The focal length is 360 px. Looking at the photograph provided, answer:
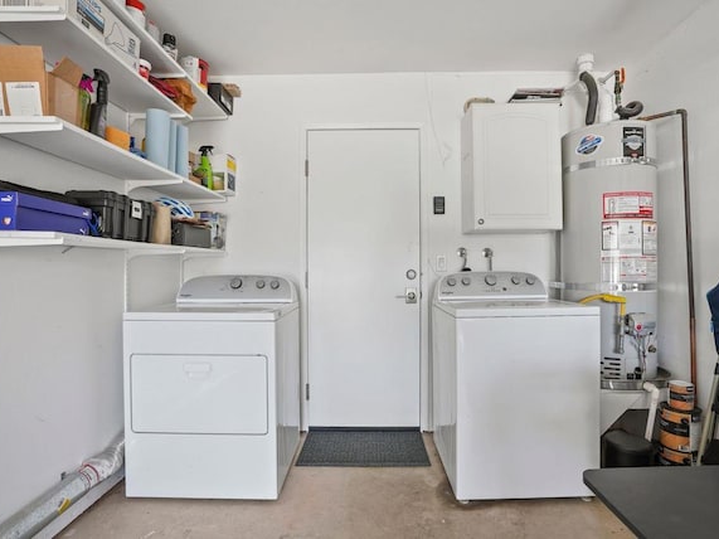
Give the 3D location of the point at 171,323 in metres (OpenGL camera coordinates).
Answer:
(-0.86, -0.25, -1.68)

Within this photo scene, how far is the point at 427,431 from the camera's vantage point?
2.41m

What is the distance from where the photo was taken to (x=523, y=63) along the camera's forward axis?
7.69 feet

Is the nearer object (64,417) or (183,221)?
(64,417)

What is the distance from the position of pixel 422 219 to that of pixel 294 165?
0.94 meters

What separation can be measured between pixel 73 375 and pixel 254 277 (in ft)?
3.18

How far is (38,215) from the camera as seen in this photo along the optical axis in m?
1.19

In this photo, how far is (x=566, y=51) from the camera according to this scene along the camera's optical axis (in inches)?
86.7

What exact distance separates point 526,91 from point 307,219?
5.11 ft

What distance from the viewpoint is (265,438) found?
1.66 m

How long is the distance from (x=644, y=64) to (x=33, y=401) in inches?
143

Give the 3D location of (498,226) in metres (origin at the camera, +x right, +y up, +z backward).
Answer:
(0.83, 0.26, -2.16)

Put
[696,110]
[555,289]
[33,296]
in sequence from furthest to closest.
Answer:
1. [555,289]
2. [696,110]
3. [33,296]

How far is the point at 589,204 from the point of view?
201 centimetres

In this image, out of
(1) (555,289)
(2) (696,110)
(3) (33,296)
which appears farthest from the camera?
(1) (555,289)

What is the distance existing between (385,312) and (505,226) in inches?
36.4

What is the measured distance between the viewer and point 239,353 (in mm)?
1659

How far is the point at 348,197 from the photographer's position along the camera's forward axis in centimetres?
245

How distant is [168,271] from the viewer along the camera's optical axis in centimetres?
234

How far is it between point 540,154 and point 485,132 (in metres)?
0.35

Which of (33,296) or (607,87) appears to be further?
(607,87)

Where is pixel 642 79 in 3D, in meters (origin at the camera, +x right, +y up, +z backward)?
(1.75, 1.17, -2.22)

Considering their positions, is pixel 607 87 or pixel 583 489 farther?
pixel 607 87
